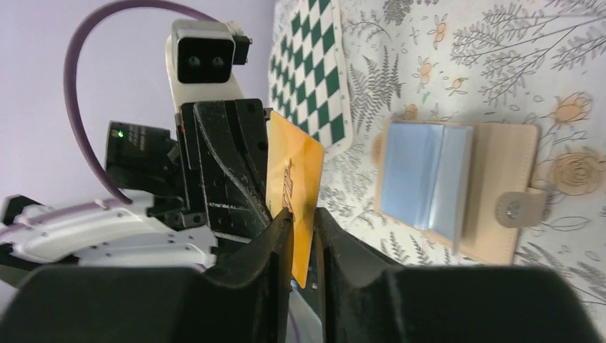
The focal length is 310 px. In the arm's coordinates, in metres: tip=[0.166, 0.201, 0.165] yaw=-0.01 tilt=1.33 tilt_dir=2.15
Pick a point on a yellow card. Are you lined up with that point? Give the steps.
Yellow card: at (295, 158)
Where the gripper would land if lowered straight down: (519, 206)
Offset right in the picture ≈ -0.002 m
Offset up in the picture ≈ 0.026 m
Picture right, in the arm's axes = (cos(yaw), sin(yaw)) = (cos(-0.01), sin(-0.01)) = (1.000, -0.010)
Picture up, in the arm's axes = (-sin(yaw), cos(yaw)) = (0.010, 1.000)
Move = offset right · picture right + offset up · picture up = -0.002 · (1.000, -0.010) + 0.026 · (0.010, 1.000) = (-0.002, 0.026) m
New position = tip + move = (0.166, 0.201) + (-0.002, 0.026) = (0.164, 0.227) m
Length of the move = √((-0.002)² + 0.026²) = 0.026 m
Lined up (within 0.02 m)? 0.026 ≥ 0.02, so no
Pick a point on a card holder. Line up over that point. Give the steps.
Card holder: at (504, 206)
Where the gripper would land if lowered straight down: (519, 206)
Offset right in the picture ≈ 0.017 m, ignoring height (the point only appears left of the landing spot because of the viewpoint)
Offset up in the picture ≈ 0.001 m
Picture right, in the arm's axes = (cos(yaw), sin(yaw)) = (cos(-0.01), sin(-0.01)) = (1.000, -0.010)
Picture up, in the arm's axes = (-sin(yaw), cos(yaw)) = (0.010, 1.000)
Move = offset right · picture right + offset up · picture up = 0.017 · (1.000, -0.010) + 0.001 · (0.010, 1.000) = (0.017, 0.001) m
New position = tip + move = (0.166, 0.201) + (0.017, 0.001) = (0.183, 0.202) m
Length of the move = √(0.017² + 0.001²) = 0.017 m
Lined up before the move (within 0.02 m)? 0.017 < 0.02, so yes
